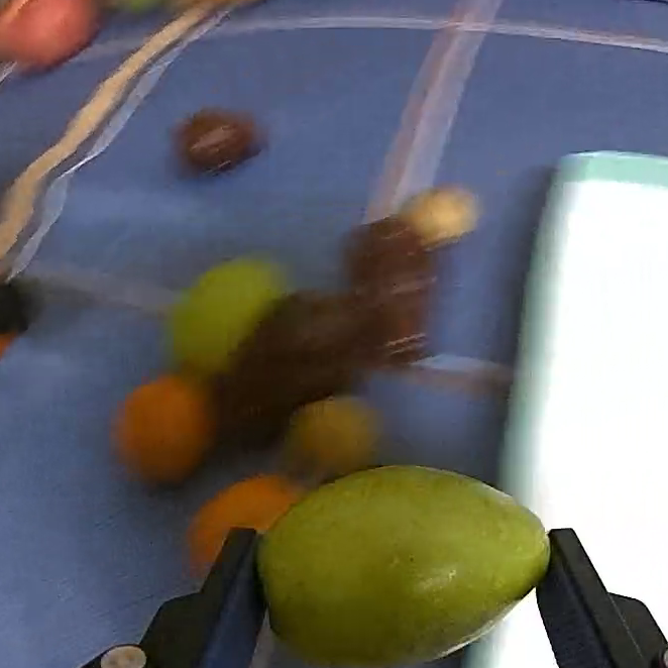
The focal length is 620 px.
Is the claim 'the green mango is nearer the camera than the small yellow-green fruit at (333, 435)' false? No.
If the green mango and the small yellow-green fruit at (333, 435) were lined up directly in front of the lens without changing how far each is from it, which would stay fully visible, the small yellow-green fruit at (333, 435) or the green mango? The green mango.
